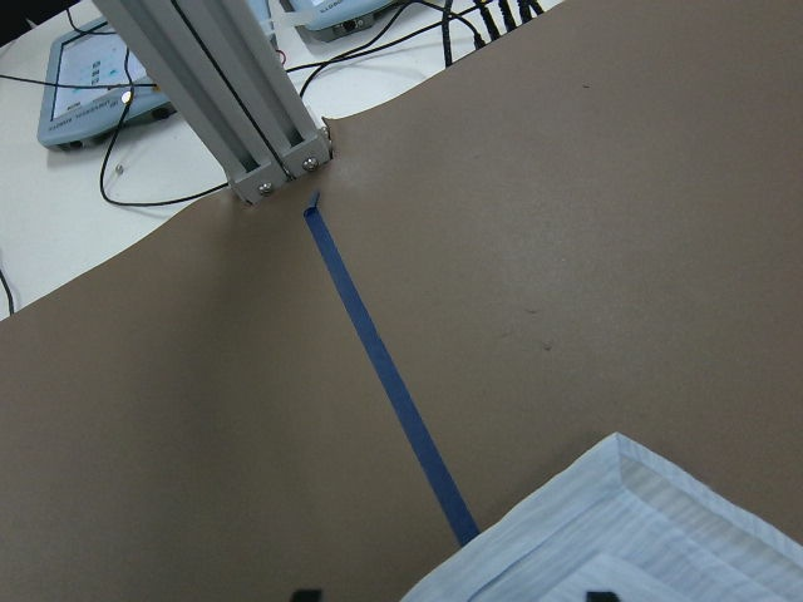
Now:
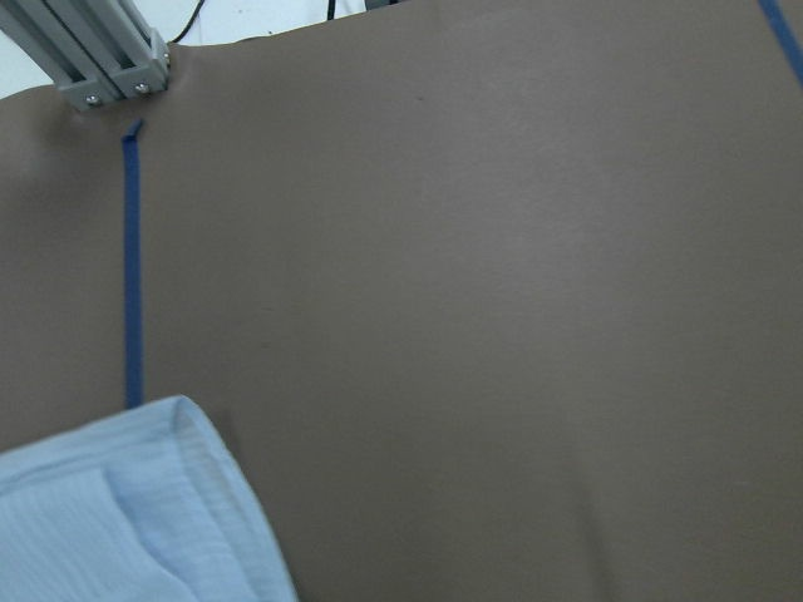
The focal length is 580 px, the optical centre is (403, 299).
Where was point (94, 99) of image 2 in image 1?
[266, 186]
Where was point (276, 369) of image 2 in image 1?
[571, 364]
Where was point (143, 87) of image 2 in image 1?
[311, 161]
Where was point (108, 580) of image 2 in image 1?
out of view
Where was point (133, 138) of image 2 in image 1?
[314, 210]
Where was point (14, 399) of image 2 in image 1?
[283, 492]
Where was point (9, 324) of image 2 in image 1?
[249, 418]
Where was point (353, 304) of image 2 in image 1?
[622, 274]
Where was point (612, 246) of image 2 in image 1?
out of view
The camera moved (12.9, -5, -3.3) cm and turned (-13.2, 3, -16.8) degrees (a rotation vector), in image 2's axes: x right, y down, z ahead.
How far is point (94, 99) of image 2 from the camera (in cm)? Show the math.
Same point in image 1: (266, 186)
Lens distortion: small
With the camera's turn undone = (266, 186) rotated by (13.2, -3, 16.8) degrees = (284, -7)
Disparity in x = 284 - 94 = 190 px
Pixels from centre = 284 - 403 = -119 px
Depth = (focal length × move right - pixels from centre × move ahead) / disparity = (580 × 12.9 - (-119) × (-3.3)) / 190 = (7482 - 392.7) / 190 = 7089.3 / 190 = 37.3 cm
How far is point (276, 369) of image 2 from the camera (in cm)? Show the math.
Same point in image 1: (571, 364)
Lens distortion: small
With the camera's turn undone = (571, 364) rotated by (13.2, -3, 16.8) degrees = (532, 272)
Disparity in x = 532 - 276 = 256 px
Pixels from centre = 532 - 403 = 129 px
Depth = (focal length × move right - pixels from centre × move ahead) / disparity = (580 × 12.9 - 129 × (-3.3)) / 256 = (7482 - (-425.7)) / 256 = 7907.7 / 256 = 30.9 cm
